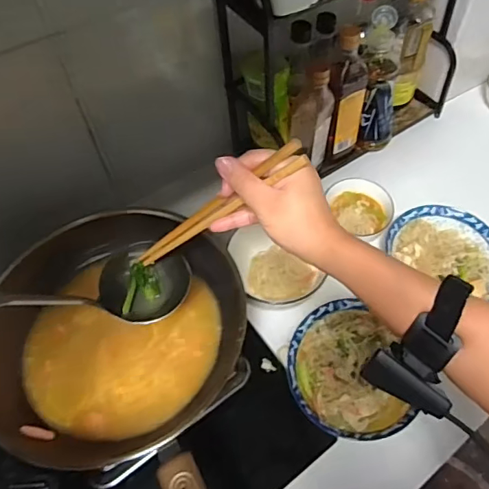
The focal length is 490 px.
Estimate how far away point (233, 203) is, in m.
0.435
